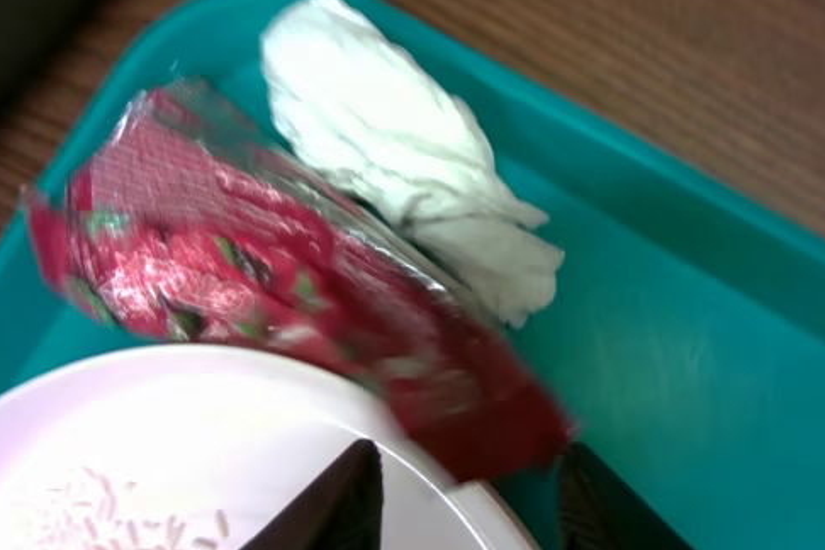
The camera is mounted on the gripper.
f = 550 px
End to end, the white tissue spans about 8 centimetres.
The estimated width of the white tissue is 3 centimetres.
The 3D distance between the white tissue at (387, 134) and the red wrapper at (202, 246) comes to 5 centimetres.
